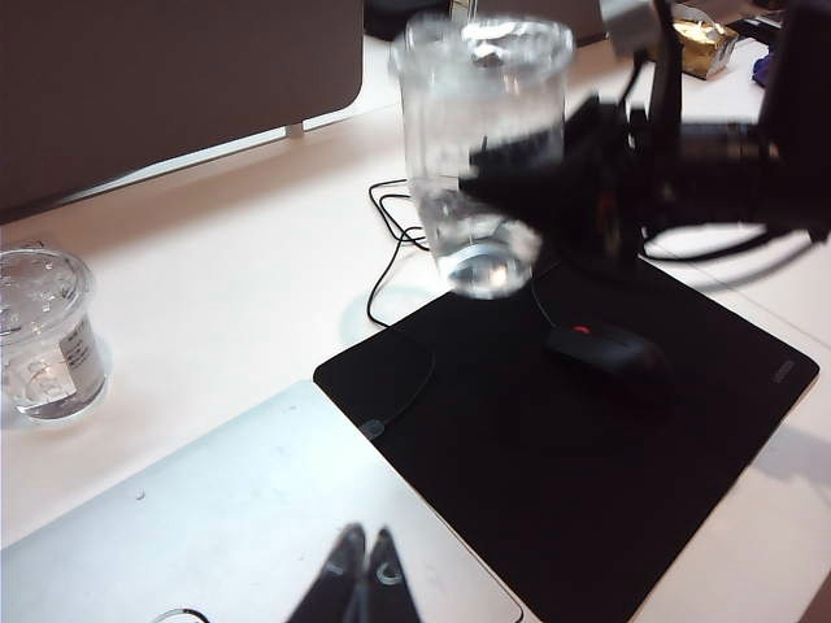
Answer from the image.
does the cup located at (53,370) fall within 58 centimeters of gripper tips
a. No
b. Yes
b. Yes
